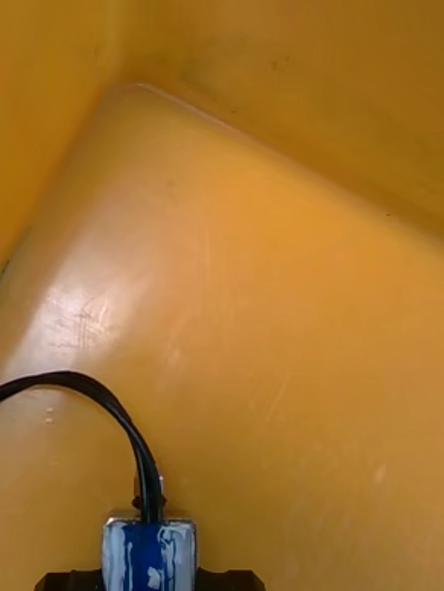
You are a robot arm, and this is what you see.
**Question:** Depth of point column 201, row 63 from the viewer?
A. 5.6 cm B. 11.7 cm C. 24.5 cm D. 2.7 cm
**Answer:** B.

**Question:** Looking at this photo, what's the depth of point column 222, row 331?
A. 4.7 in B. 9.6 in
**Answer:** A.

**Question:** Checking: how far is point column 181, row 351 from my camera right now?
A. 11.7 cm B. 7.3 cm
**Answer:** A.

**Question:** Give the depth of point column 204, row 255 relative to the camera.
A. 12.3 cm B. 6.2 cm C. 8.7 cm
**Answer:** A.

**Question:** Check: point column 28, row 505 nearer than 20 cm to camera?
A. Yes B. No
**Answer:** A.

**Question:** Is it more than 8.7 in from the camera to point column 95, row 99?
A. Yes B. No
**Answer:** B.

